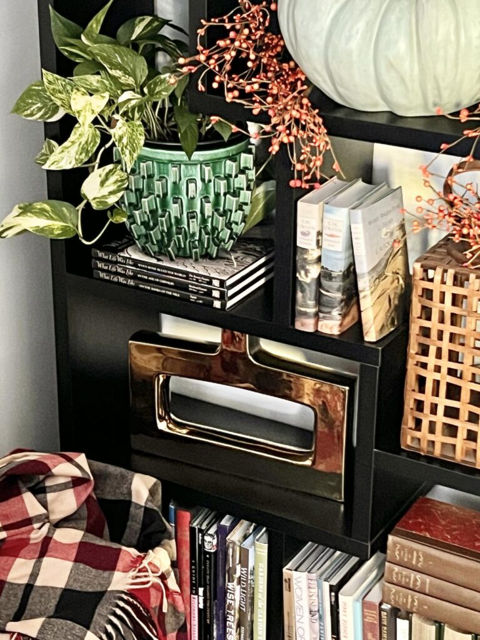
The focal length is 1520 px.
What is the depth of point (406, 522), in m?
2.953
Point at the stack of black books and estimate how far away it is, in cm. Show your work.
Location: (189, 272)
Endpoints: (94, 267), (272, 274)
Size in the image = √((272 - 94)² + (274 - 267)²) = 178 px
Actual size ≈ 34.3 cm
Distance = focal length × actual size / size in the image = 1520 × 34.3 / 178 = 292.9 cm
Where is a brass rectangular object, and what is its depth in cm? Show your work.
Location: (250, 377)
Endpoints: (131, 364), (344, 447)
Size in the image = √((344 - 131)² + (447 - 364)²) = 229 px
Actual size ≈ 45.6 cm
Distance = focal length × actual size / size in the image = 1520 × 45.6 / 229 = 302.7 cm
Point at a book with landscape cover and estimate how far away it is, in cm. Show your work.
Location: (190, 267)
Endpoints: (92, 256), (270, 260)
Size in the image = √((270 - 92)² + (260 - 256)²) = 178 px
Actual size ≈ 34.0 cm
Distance = focal length × actual size / size in the image = 1520 × 34.0 / 178 = 290.3 cm
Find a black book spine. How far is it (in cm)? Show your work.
Location: (160, 280)
Endpoints: (91, 263), (227, 296)
Size in the image = √((227 - 91)² + (296 - 263)²) = 140 px
Actual size ≈ 26.7 cm
Distance = focal length × actual size / size in the image = 1520 × 26.7 / 140 = 289.9 cm
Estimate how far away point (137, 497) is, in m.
2.996
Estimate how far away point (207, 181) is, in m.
2.822
